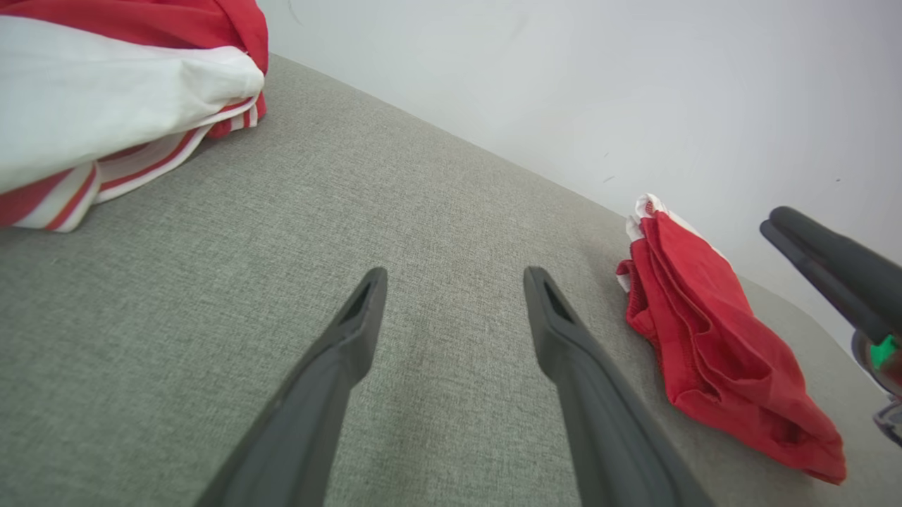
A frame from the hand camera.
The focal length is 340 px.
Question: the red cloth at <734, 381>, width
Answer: about 8 centimetres

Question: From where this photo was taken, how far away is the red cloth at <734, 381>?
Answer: about 19 centimetres

